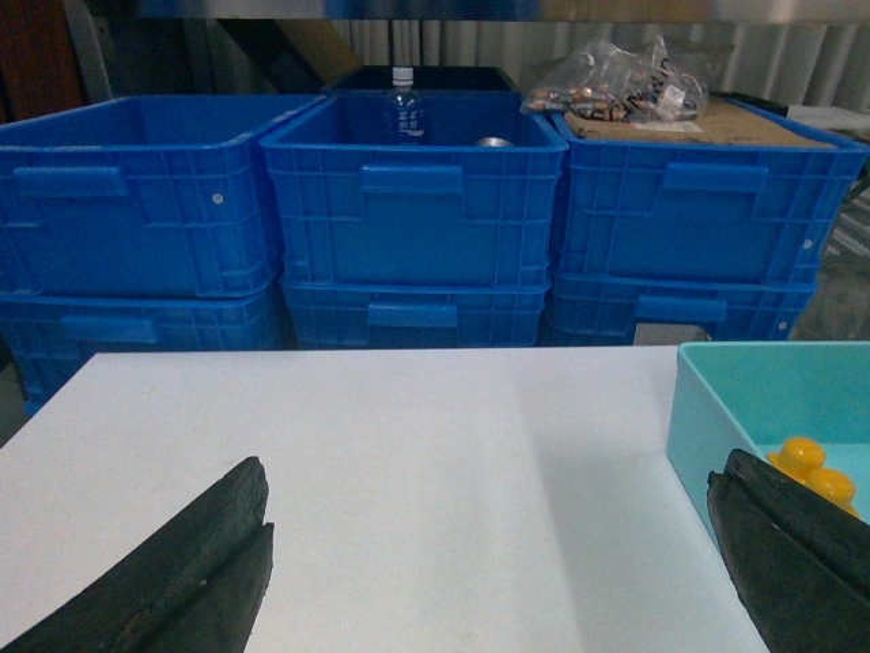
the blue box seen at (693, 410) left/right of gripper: Right.
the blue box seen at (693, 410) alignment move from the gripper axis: Right: 0.171 m, down: 0.177 m.
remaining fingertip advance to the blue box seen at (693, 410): 0.243 m.
